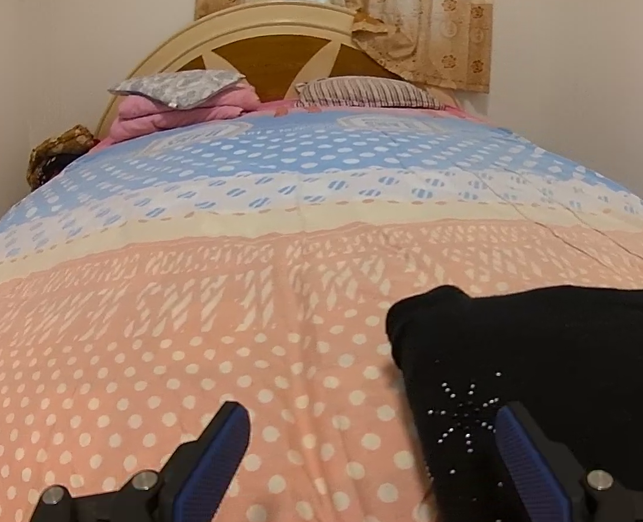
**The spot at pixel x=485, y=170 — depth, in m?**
0.608 m

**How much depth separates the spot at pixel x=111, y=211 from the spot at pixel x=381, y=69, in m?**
1.102 m

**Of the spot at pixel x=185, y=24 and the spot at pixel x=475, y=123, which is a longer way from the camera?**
The spot at pixel x=185, y=24

